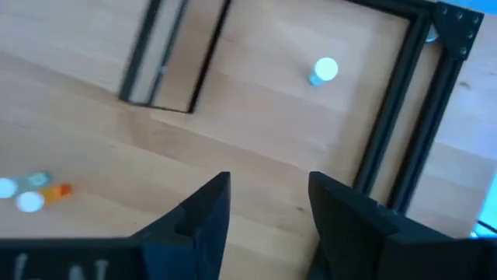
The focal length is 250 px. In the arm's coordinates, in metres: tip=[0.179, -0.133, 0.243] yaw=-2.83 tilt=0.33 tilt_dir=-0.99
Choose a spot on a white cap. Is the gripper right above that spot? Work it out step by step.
White cap: pixel (29, 201)
Going straight down, the gripper lands at: (270, 143)
Error right in the picture: about -0.318 m
Error up in the picture: about -0.076 m
Picture right, in the arm's axes = (cos(yaw), sin(yaw)) = (cos(-2.83), sin(-2.83)) = (-0.952, -0.307)
Picture up, in the arm's axes = (-sin(yaw), cos(yaw)) = (0.307, -0.952)
Move = error right * picture right + error up * picture up = -0.318 * (-0.952, -0.307) + (-0.076) * (0.307, -0.952) = (0.279, 0.170) m
Target = tip + move = (0.179, -0.133) + (0.279, 0.170) = (0.458, 0.037) m
Distance to move = sqrt(0.279^2 + 0.170^2) = 0.327 m
Lined up (within 0.02 m)? 0.327 >= 0.02, so no
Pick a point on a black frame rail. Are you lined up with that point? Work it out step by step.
Black frame rail: pixel (456, 22)
Going straight down, the gripper lands at: (270, 143)
Error right in the picture: about 0.240 m
Error up in the picture: about 0.161 m
Picture right, in the arm's axes = (cos(yaw), sin(yaw)) = (cos(-2.83), sin(-2.83)) = (-0.952, -0.307)
Picture up, in the arm's axes = (-sin(yaw), cos(yaw)) = (0.307, -0.952)
Move = error right * picture right + error up * picture up = 0.240 * (-0.952, -0.307) + 0.161 * (0.307, -0.952) = (-0.179, -0.227) m
Target = tip + move = (0.179, -0.133) + (-0.179, -0.227) = (0.000, -0.360) m
Distance to move = sqrt((-0.179)^2 + (-0.227)^2) = 0.289 m
Lined up (within 0.02 m)? 0.289 >= 0.02, so no
